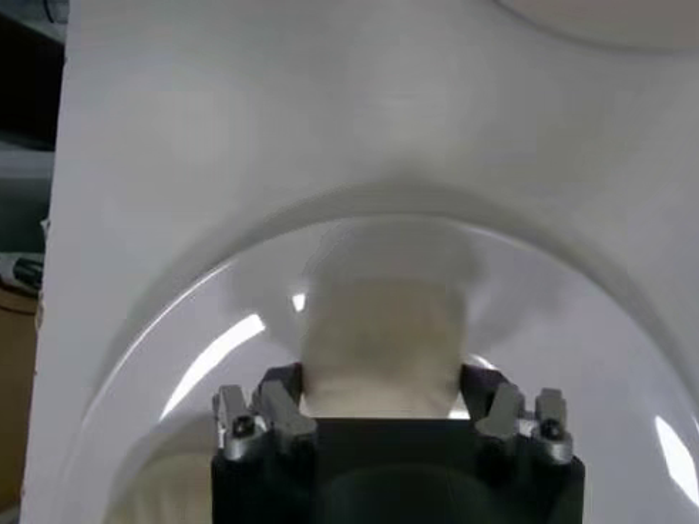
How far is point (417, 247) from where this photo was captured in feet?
0.743

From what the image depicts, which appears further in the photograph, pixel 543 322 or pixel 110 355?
pixel 110 355

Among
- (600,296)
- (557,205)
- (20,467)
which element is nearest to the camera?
(600,296)

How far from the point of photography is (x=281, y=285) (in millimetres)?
231

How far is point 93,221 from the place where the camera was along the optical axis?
25.2 cm

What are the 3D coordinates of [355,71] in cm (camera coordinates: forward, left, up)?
(25.4, -0.3, 10.3)

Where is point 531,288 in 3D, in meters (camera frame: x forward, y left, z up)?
(0.224, -0.089, -0.013)

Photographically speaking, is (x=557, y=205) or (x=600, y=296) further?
(x=557, y=205)

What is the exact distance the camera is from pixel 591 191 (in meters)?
0.248

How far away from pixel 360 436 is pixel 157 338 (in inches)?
4.77

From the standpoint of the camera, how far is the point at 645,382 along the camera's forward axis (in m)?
0.223

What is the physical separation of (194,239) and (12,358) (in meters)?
0.996

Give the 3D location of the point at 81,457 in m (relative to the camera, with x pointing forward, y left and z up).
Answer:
(0.223, 0.128, -0.093)

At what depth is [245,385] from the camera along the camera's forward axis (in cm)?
23.8

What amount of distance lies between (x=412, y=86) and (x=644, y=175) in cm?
13.5

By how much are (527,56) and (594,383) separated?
17.6cm

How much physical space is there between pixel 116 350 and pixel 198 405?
55mm

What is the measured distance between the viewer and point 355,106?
0.253m

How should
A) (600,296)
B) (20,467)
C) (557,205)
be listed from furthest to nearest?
(20,467), (557,205), (600,296)

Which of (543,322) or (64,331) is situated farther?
(64,331)

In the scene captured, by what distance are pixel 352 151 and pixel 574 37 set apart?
136 millimetres

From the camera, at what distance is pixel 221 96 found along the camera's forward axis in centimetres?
25.4

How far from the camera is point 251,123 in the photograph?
0.253 m
